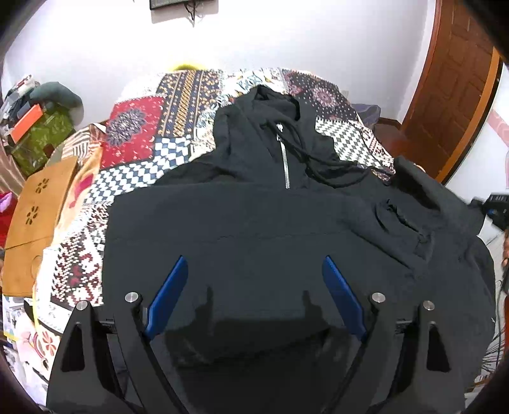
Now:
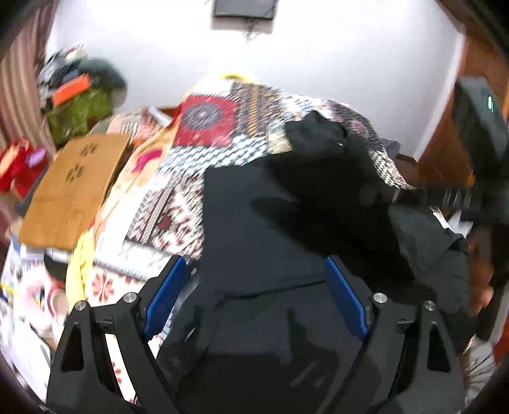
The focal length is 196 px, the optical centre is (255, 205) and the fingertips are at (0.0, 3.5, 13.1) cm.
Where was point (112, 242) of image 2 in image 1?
[43, 301]
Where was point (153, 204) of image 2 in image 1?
[65, 256]
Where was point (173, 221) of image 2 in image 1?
[84, 272]
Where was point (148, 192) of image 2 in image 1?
[63, 241]
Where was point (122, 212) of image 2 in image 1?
[45, 270]
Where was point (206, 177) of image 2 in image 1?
[110, 211]
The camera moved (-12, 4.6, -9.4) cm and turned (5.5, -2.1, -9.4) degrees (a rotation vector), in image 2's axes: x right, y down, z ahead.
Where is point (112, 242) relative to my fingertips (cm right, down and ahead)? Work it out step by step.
In image 1: (43, 301)
Lens distortion: too large to triangulate
Depth: about 21.4 cm
Right of the camera: about -19.8 cm
Down from the camera: about 5.1 cm
From the fingertips = (right, down, depth) - fingertips = (-19.8, 5.1, 21.4) - (0.0, 3.5, 13.1) = (-19.8, 1.6, 8.3) cm
Between the fingers? no
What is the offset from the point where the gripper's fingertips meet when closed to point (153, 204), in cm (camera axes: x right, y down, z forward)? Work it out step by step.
In image 1: (65, 256)
Lens distortion: too large to triangulate
Depth: about 27.1 cm
Right of the camera: about -15.5 cm
Down from the camera: about -0.1 cm
From the fingertips = (right, down, depth) - fingertips = (-15.5, -0.1, 27.1) - (0.0, 3.5, 13.1) = (-15.5, -3.6, 14.0) cm
Between the fingers? no
